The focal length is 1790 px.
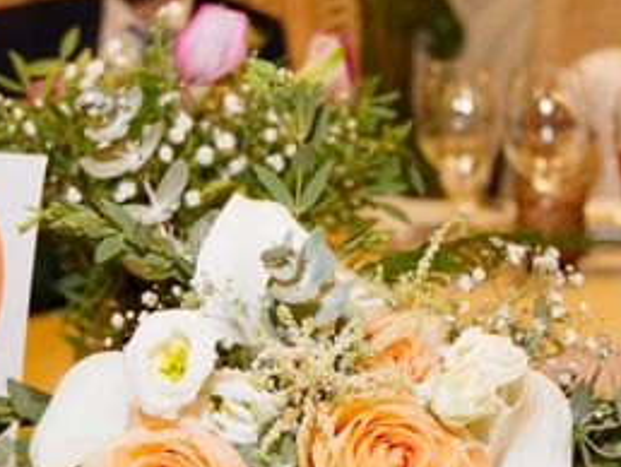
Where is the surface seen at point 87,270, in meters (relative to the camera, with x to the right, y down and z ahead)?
(-0.14, 0.02, 1.17)

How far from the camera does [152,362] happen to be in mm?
672

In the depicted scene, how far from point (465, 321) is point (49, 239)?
0.50m

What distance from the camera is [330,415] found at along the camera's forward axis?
67 centimetres

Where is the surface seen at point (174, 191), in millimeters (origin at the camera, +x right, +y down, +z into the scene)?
(-56, -17, 753)

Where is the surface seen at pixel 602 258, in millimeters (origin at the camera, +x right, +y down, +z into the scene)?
(329, 28, 1999)

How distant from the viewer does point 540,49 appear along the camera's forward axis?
3.29 m

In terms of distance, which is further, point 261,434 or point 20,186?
point 20,186

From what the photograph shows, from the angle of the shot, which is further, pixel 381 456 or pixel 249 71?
pixel 249 71

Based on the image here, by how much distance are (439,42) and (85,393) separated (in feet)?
9.86

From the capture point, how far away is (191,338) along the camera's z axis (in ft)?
2.20

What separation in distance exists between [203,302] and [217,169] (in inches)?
16.8

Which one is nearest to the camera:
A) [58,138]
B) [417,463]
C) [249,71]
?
[417,463]

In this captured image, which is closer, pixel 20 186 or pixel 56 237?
pixel 20 186

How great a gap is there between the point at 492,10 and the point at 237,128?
2.67 m

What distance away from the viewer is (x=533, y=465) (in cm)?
70

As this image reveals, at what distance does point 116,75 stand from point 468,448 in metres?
0.51

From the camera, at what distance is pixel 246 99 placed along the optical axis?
113cm

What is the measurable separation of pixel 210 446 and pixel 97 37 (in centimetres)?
269

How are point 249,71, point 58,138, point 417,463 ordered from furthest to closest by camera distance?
point 58,138, point 249,71, point 417,463

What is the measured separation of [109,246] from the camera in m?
0.76

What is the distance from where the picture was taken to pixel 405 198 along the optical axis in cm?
229

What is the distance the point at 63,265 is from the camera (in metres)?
1.24
